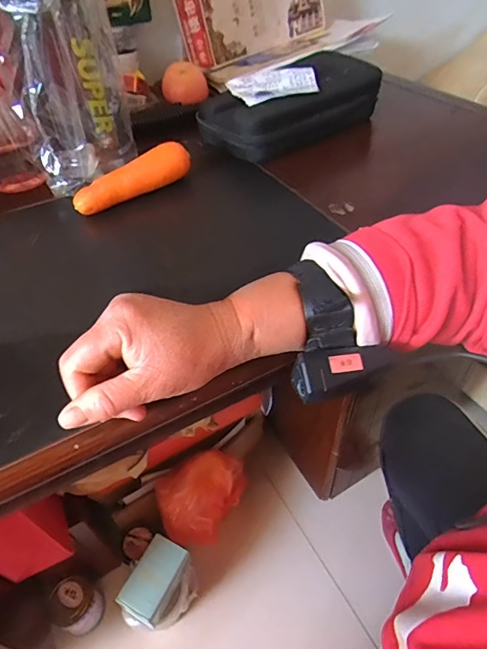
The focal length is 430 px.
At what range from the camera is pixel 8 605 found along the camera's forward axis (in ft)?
2.508

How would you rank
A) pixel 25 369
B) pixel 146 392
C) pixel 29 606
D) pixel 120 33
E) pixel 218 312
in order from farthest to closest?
pixel 29 606, pixel 120 33, pixel 25 369, pixel 218 312, pixel 146 392

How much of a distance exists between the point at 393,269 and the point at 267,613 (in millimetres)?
887

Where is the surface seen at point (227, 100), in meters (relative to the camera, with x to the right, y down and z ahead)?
(-0.023, -0.321, 0.611)

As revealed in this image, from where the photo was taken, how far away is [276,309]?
0.300 m

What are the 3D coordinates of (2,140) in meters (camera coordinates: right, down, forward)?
(-0.294, -0.225, 0.522)

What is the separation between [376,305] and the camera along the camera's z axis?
30.8cm

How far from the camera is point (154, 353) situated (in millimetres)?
267

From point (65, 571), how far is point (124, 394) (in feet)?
2.578

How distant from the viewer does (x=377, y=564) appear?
2.920ft

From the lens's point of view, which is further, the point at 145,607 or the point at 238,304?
the point at 145,607

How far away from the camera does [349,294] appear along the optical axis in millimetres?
303

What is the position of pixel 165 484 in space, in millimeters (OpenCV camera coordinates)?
(-149, 305, 813)

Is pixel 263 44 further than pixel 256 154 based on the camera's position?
Yes

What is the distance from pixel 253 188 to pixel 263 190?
19 mm

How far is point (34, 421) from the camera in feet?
1.005

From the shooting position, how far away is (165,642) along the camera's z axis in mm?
876

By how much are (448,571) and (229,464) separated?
2.088 ft

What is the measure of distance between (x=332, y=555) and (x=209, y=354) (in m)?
0.827

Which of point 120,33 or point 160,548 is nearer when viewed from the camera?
point 120,33

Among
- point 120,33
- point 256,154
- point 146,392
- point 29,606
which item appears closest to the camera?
point 146,392

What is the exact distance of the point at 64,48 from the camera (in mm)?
446

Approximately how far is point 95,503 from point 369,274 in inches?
31.08
